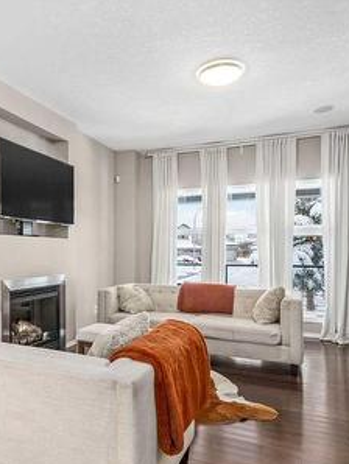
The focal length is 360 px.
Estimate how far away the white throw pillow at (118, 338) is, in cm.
172.5
